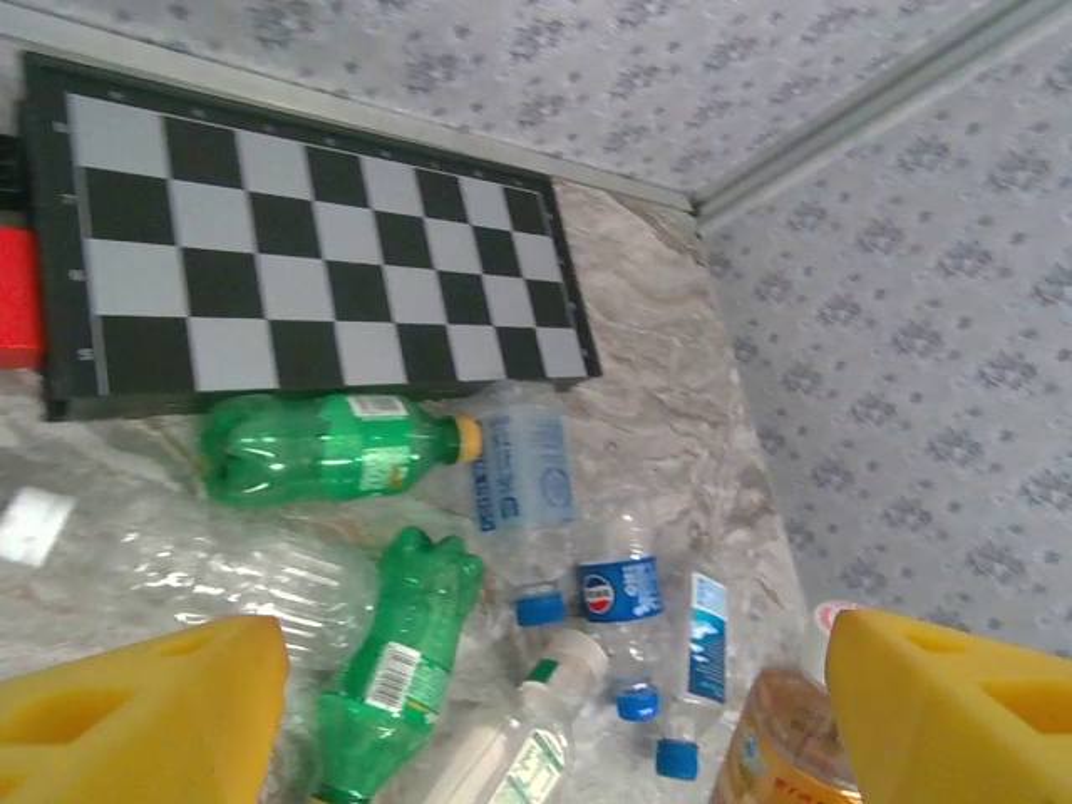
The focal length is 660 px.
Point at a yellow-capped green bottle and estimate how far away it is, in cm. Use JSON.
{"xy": [327, 449], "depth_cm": 34.5}
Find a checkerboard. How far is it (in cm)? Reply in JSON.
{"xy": [317, 250], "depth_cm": 39.4}
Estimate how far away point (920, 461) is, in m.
0.674
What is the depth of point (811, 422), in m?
0.759
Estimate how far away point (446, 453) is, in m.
0.413
